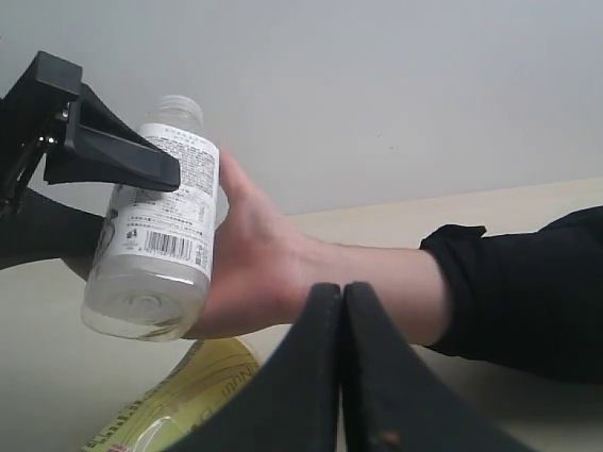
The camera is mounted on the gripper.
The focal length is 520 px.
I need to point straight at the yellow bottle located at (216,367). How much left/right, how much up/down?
8.4 centimetres left, 17.6 centimetres down
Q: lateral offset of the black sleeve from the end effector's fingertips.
13.8 centimetres right
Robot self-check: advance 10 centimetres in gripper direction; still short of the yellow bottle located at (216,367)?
yes
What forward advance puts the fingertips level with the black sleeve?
roughly 16.4 centimetres
